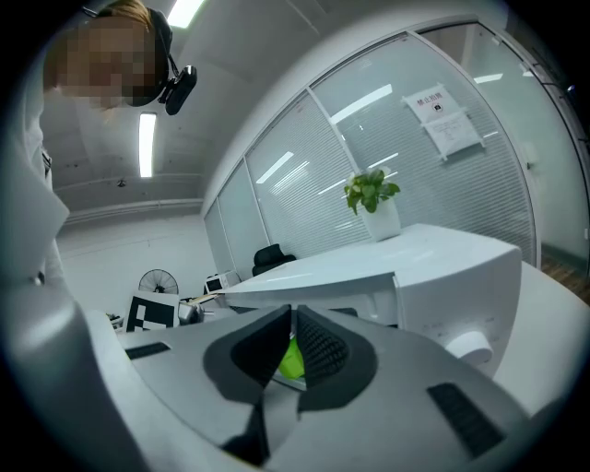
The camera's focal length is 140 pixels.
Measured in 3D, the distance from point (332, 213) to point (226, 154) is 200 centimeters.
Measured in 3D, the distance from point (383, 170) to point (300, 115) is 131 centimeters.
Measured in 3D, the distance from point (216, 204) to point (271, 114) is 182 centimeters.
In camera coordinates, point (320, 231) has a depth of 112 centimeters.
